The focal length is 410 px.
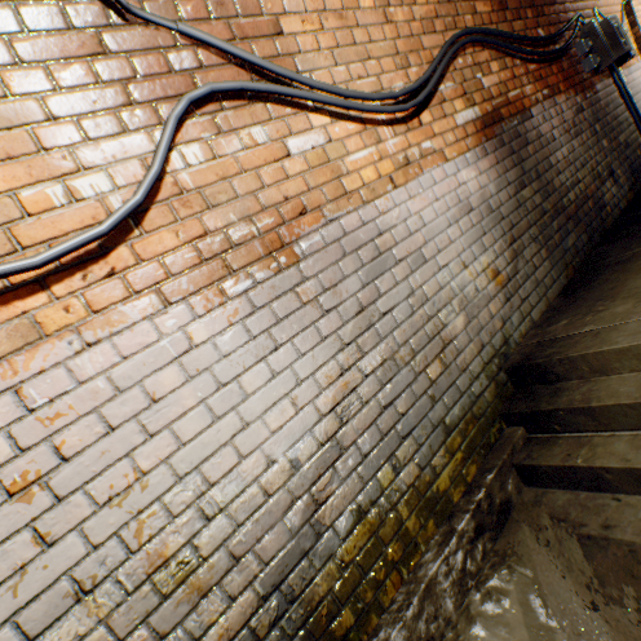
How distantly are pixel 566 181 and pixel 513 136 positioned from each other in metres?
0.81

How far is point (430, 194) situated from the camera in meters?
2.65

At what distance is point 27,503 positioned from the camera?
1.19 m

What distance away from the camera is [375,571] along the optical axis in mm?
1771

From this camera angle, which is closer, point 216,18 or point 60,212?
point 60,212

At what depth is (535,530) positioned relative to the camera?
2.00m

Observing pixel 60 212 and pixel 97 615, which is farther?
pixel 60 212

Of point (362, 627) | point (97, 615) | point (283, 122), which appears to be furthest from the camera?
point (283, 122)

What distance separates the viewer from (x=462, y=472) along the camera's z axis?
2209mm

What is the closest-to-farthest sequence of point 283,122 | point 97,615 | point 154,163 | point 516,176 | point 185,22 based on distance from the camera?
point 97,615 → point 154,163 → point 185,22 → point 283,122 → point 516,176

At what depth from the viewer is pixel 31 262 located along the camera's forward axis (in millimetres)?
1246

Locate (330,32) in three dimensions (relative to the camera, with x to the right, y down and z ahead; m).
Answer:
(0.05, -1.59, 2.35)

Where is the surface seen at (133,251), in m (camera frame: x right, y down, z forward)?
(-0.69, -0.25, 1.53)

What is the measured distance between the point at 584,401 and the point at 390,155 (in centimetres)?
172

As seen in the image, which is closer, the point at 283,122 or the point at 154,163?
the point at 154,163

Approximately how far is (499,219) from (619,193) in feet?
8.25

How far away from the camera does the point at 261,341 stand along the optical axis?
1745 millimetres

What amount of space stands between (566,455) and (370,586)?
118 centimetres

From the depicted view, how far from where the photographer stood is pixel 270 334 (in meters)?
1.78

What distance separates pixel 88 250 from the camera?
144 cm

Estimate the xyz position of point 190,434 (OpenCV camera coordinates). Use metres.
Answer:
(-0.48, 0.42, 1.49)

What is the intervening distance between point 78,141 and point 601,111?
18.2 feet

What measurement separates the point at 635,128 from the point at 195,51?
594 cm
